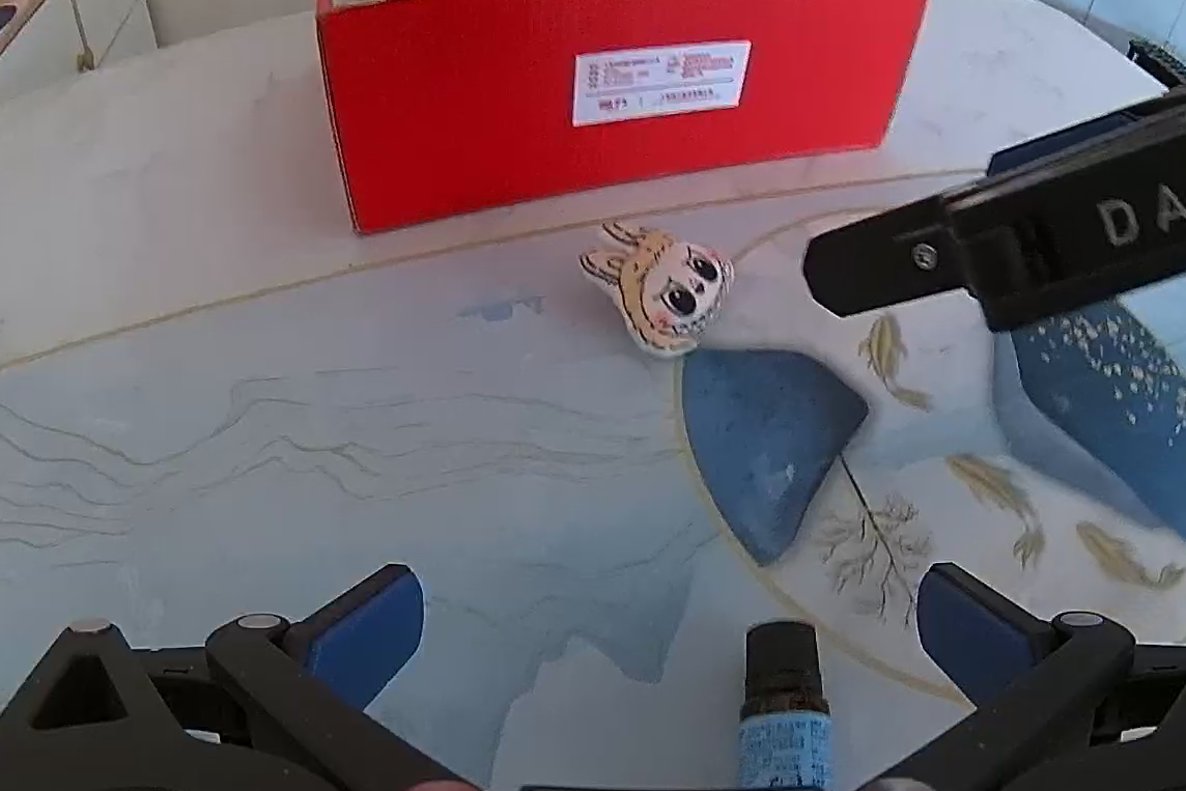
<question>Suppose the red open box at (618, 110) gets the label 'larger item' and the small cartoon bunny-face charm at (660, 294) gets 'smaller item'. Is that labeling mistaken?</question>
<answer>no</answer>
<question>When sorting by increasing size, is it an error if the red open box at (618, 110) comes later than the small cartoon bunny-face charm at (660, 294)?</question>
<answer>no</answer>
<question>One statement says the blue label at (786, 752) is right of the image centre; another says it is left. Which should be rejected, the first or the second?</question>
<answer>the second</answer>
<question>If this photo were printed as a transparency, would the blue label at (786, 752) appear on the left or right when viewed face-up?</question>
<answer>right</answer>
